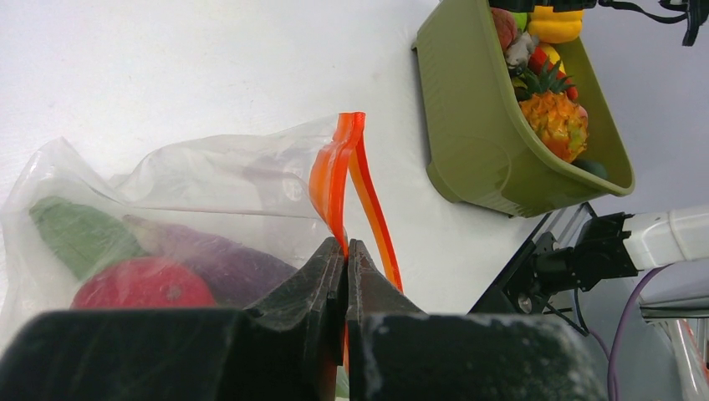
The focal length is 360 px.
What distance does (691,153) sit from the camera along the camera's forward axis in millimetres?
652

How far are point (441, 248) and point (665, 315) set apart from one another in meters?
0.62

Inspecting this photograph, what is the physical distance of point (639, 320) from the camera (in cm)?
74.1

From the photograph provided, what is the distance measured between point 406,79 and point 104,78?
41.5 centimetres

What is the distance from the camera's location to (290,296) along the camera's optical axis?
87 millimetres

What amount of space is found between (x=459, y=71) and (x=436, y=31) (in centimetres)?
11.4

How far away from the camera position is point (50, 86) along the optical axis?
30.3cm

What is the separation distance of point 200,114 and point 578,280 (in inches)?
21.45

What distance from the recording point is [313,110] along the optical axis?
454mm

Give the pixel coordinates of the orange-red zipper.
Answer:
(334, 171)

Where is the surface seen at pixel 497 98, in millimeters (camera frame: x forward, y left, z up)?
(415, -158, 122)

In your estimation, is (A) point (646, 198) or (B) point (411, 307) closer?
(B) point (411, 307)

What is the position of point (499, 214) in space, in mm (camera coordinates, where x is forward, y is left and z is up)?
(597, -231, -16)

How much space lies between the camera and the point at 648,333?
0.74 m

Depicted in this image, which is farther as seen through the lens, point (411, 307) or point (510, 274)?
point (510, 274)

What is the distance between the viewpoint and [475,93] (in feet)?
1.48

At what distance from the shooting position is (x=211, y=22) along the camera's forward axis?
41.9cm

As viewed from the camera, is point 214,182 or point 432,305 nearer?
point 214,182
